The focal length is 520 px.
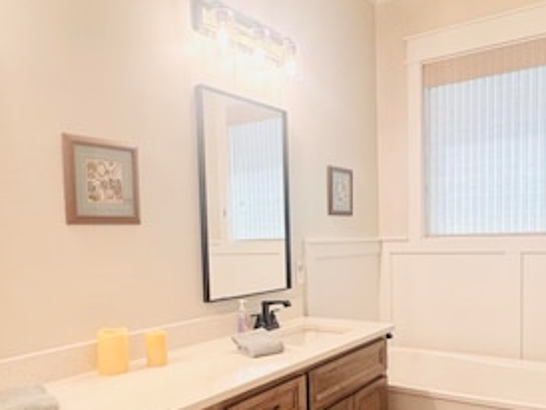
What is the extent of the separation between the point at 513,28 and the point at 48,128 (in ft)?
8.55

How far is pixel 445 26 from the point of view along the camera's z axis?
333 cm

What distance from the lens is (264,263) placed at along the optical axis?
2441 mm

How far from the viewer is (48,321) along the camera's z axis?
5.25 feet

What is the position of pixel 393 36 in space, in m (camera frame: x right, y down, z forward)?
(0.79, -1.05, 3.52)

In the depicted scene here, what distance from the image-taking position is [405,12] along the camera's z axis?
11.4 ft

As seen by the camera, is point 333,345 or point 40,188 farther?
point 333,345

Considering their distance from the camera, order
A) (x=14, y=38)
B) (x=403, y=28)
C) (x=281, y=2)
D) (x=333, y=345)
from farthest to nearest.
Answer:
(x=403, y=28), (x=281, y=2), (x=333, y=345), (x=14, y=38)

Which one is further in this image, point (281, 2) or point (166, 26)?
point (281, 2)

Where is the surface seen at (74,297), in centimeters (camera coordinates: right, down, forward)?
(-63, 31, 168)

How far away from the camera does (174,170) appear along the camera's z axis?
6.84 ft

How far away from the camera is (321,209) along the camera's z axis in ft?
9.61

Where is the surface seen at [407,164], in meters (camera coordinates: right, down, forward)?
(0.89, -0.24, 3.44)

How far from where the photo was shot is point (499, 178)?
314 centimetres

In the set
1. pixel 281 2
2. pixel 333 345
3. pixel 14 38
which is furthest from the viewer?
pixel 281 2

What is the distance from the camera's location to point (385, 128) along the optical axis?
11.6 ft

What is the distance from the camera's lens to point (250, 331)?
85.0 inches

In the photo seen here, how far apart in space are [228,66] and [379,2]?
163 centimetres

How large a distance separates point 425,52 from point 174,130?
6.45ft

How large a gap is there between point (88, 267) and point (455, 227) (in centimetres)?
236

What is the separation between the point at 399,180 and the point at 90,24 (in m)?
2.22

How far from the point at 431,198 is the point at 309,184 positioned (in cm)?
100

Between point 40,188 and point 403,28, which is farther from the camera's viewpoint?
point 403,28
